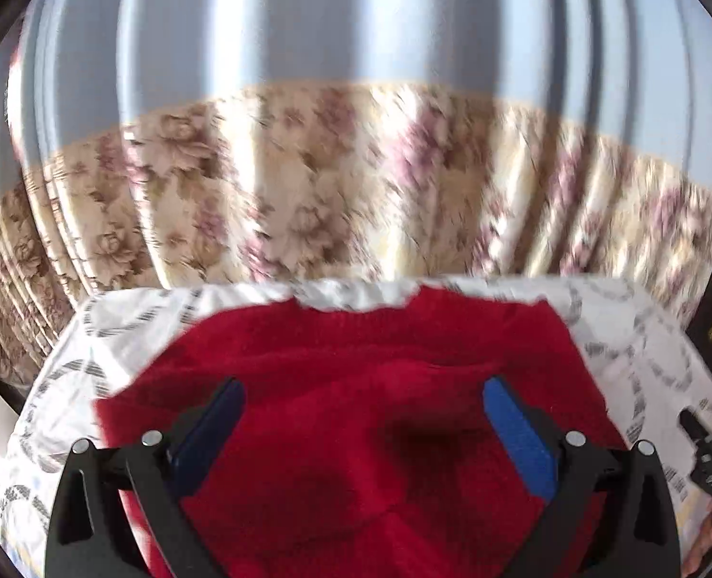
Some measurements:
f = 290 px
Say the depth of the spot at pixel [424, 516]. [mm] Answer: Depth: 142 mm.
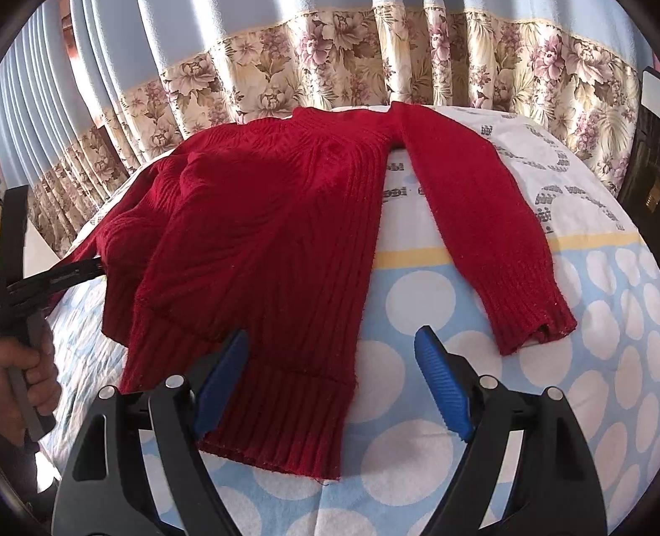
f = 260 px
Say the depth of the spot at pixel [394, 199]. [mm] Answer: Depth: 237 mm.
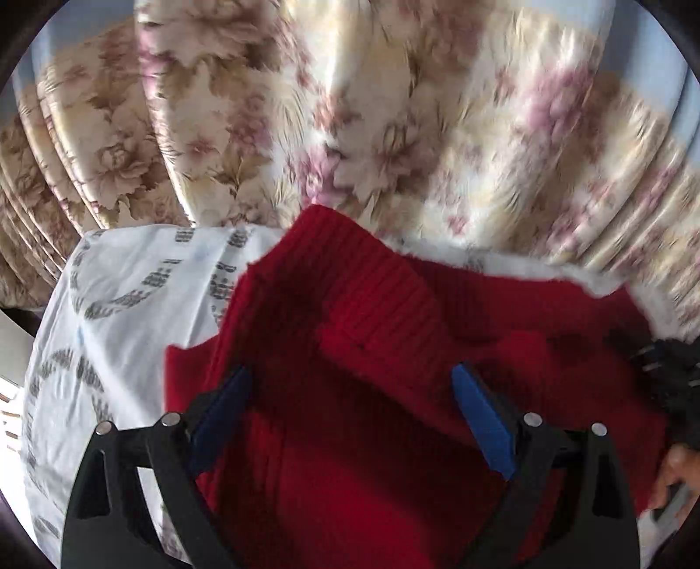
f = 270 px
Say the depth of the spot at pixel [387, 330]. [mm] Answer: Depth: 112 mm.
